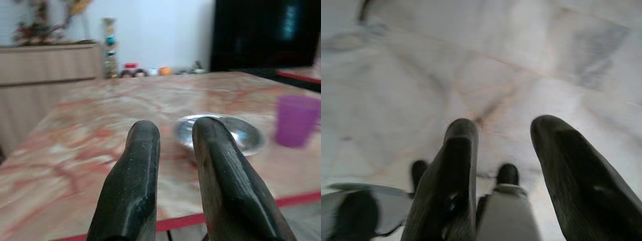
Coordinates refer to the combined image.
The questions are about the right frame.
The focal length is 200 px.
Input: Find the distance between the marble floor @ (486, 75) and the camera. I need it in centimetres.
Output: about 67.7 cm
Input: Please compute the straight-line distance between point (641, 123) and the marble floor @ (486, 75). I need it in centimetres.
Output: about 49.9 cm
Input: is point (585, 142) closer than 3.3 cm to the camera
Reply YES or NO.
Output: NO
